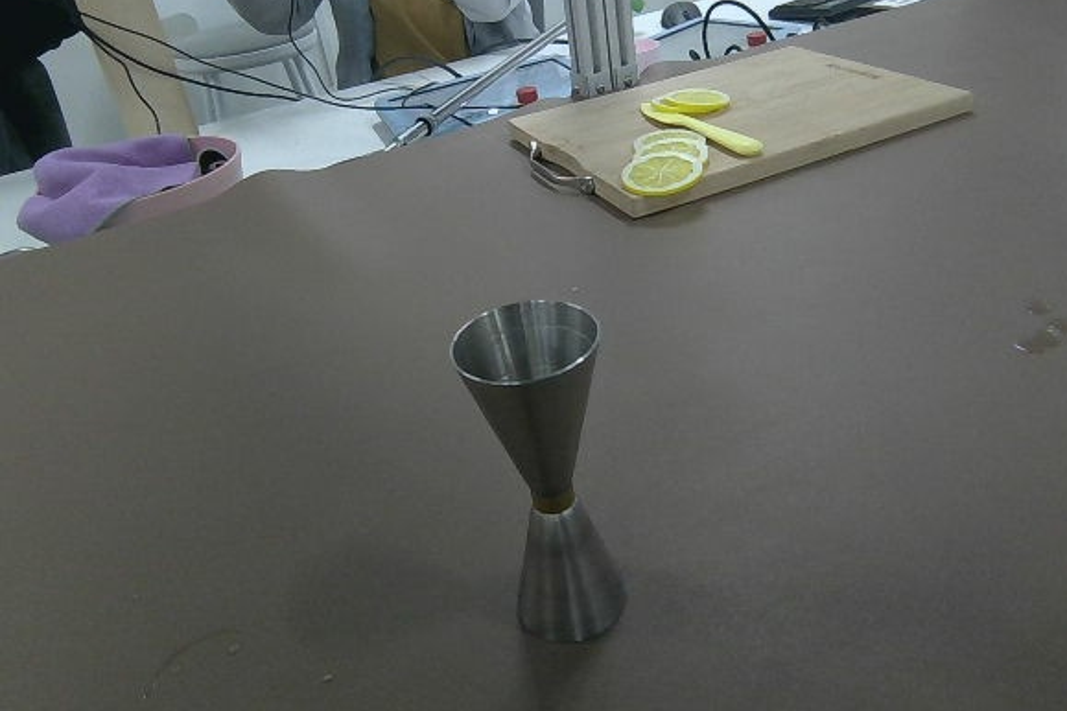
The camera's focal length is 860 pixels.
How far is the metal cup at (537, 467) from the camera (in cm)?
31.2
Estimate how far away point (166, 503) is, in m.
0.396
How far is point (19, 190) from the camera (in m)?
1.167
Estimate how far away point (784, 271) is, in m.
0.519
